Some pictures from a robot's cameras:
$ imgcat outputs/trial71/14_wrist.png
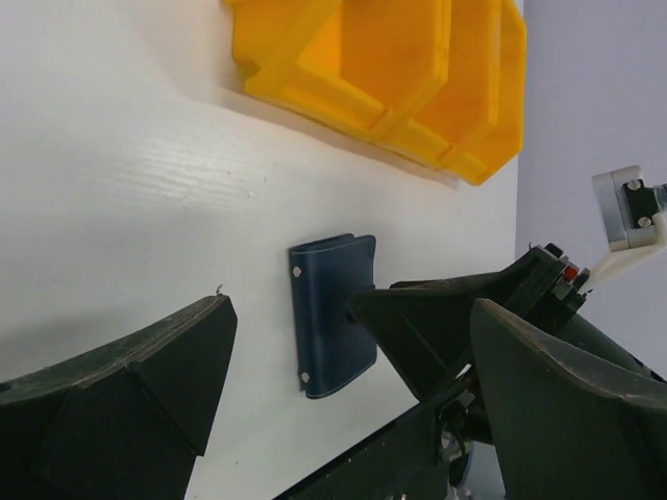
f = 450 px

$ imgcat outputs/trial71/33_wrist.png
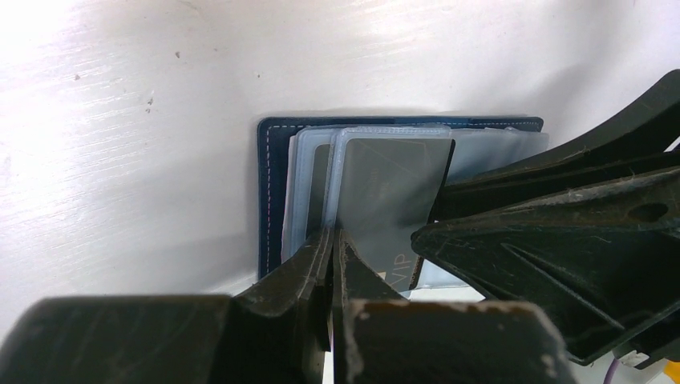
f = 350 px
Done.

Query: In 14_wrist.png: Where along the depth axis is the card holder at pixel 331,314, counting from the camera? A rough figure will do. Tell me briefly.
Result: 308 mm, roughly.
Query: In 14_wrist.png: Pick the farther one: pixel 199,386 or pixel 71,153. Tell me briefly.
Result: I think pixel 71,153.
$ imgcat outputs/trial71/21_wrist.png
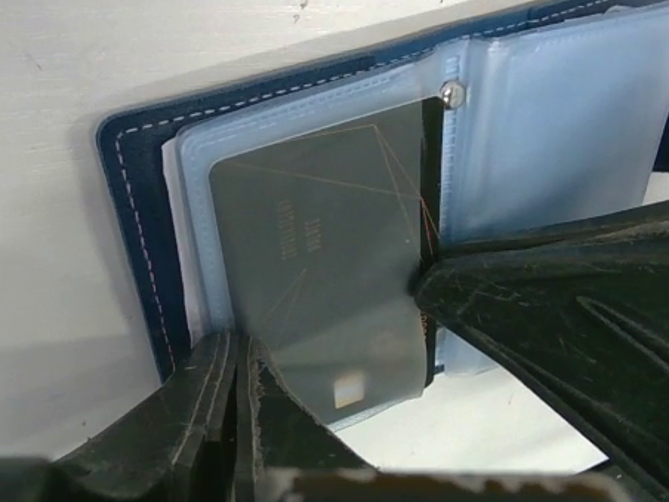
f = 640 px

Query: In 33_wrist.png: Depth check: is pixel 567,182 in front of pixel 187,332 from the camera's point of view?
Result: Nope.
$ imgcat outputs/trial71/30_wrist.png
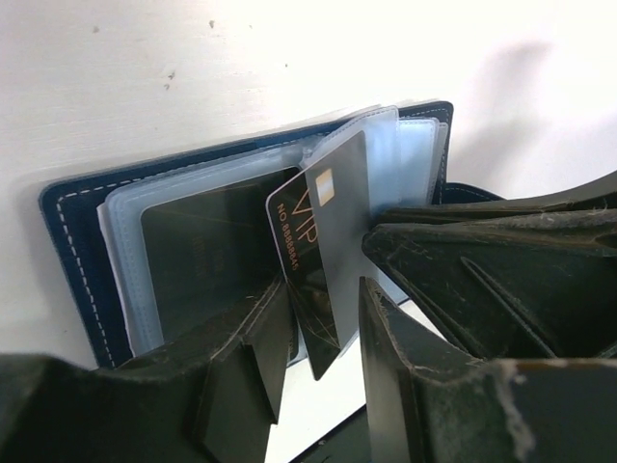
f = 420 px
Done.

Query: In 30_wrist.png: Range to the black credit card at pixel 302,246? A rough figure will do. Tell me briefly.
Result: Roughly 143 mm.
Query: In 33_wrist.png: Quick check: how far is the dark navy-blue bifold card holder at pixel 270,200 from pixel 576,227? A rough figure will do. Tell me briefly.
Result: Approximately 114 mm.
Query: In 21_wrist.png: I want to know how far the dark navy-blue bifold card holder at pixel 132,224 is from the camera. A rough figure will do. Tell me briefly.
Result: 127 mm.
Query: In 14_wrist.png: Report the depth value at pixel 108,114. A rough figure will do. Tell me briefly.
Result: 198 mm or so.
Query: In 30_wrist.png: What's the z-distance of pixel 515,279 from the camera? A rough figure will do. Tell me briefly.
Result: About 137 mm.
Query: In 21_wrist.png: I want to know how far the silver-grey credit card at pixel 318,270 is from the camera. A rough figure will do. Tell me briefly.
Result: Somewhere near 151 mm.
